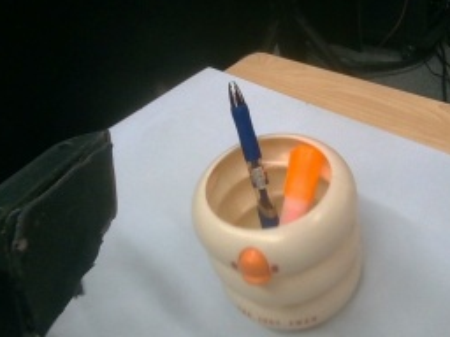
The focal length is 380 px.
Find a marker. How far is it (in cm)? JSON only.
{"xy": [304, 157], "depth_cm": 24.9}
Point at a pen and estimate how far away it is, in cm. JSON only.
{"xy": [239, 113], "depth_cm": 24.6}
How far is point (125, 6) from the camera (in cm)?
114.3
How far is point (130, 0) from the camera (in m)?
1.149
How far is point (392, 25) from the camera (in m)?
1.450
